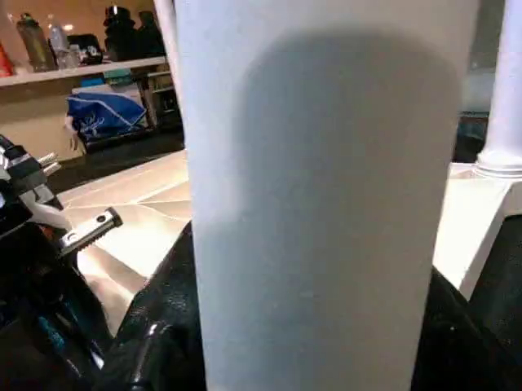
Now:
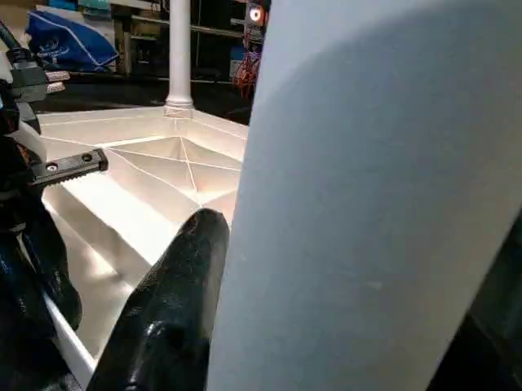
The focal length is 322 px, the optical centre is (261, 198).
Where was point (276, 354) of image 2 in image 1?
out of view
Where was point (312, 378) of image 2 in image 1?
out of view
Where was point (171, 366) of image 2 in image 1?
on the gripper
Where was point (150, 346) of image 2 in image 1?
on the gripper
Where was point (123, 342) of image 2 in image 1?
on the gripper
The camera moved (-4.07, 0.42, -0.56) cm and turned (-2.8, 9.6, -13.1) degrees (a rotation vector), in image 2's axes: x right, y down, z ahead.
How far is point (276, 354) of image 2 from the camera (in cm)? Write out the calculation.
Same point in image 1: out of view, so can't triangulate
Depth: about 6.1 cm
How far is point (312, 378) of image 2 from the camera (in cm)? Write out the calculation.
Same point in image 1: out of view, so can't triangulate
Depth: about 6.1 cm
